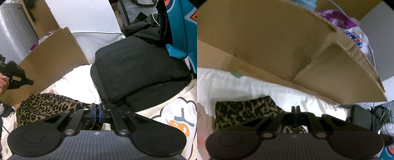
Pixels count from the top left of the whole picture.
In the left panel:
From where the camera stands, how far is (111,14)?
0.310 m

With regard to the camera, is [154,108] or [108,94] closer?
[154,108]

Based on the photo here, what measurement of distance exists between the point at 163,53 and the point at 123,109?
0.205 metres

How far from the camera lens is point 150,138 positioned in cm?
4.5

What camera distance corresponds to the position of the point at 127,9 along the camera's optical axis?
429mm

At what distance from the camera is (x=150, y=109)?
153 mm

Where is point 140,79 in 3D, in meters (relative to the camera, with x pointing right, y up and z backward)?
(0.093, 0.012, -0.188)

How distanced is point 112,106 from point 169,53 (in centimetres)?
22.2

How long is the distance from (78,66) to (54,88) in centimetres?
14.8

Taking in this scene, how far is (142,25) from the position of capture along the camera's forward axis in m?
0.318

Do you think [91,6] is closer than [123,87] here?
No

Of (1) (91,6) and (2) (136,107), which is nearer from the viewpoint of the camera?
(2) (136,107)

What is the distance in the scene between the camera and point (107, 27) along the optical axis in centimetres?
34.5

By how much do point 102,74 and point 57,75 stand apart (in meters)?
0.252

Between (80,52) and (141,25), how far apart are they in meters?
0.307

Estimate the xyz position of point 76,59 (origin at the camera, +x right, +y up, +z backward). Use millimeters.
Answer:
(-94, 109, -391)

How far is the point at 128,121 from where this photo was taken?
76 mm

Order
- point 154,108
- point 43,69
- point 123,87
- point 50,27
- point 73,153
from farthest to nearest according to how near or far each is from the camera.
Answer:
1. point 50,27
2. point 43,69
3. point 123,87
4. point 154,108
5. point 73,153

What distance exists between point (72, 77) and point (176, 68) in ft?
1.136

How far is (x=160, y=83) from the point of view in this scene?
166 mm

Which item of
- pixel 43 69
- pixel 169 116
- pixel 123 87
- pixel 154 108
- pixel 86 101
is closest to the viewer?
pixel 169 116

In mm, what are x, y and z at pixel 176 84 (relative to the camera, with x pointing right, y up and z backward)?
(170, 0, -146)

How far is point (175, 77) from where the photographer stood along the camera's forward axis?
5.94 inches
